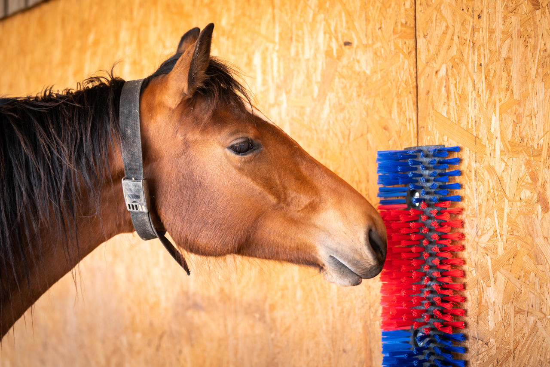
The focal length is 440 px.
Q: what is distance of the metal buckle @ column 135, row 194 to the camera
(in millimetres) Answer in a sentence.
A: The metal buckle @ column 135, row 194 is at a depth of 816 mm.
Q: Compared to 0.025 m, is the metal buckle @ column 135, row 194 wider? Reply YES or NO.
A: YES
